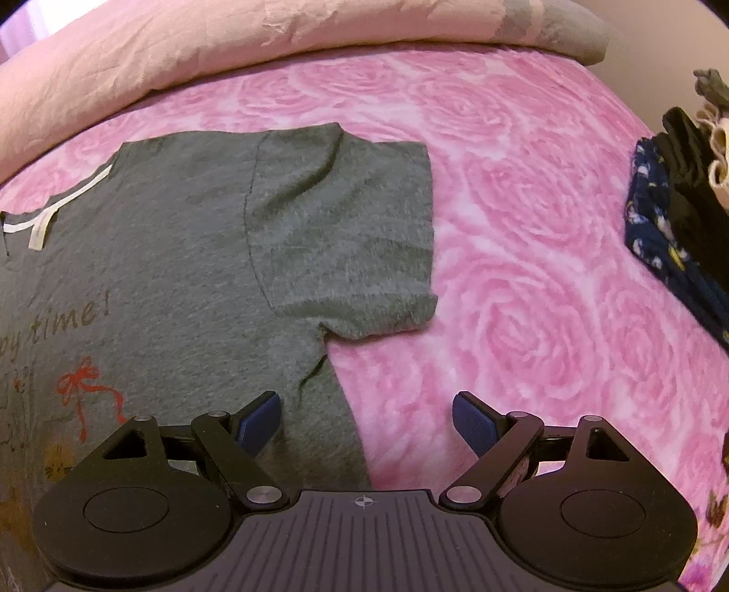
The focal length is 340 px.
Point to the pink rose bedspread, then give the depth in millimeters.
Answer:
(524, 273), 219 millimeters

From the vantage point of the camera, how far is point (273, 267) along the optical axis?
0.693ft

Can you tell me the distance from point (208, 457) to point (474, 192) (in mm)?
252

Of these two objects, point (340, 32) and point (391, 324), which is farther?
point (340, 32)

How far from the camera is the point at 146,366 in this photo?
0.585 ft

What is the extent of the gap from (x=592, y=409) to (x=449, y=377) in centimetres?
10.5

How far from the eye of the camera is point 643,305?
0.761 ft

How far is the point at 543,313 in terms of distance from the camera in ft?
0.681

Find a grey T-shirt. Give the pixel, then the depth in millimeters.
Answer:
(182, 237), 217 millimeters

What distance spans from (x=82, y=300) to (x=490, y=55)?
0.582 meters

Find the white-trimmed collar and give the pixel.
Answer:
(82,186)

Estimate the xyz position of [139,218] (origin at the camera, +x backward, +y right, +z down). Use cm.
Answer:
(-22.1, -18.3, -7.9)

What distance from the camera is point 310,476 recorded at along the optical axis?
6.16 inches

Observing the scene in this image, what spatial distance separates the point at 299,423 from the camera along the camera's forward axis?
16.7 cm

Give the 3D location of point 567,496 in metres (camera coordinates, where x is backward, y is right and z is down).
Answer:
(-0.052, 0.040, 0.036)

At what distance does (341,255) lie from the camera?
21.8 centimetres

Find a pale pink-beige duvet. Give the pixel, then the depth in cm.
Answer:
(182,54), 24.7 cm

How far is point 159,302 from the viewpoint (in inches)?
7.72

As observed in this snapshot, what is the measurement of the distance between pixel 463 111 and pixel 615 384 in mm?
292

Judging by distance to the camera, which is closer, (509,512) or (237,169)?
(509,512)

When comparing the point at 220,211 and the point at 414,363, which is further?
the point at 220,211
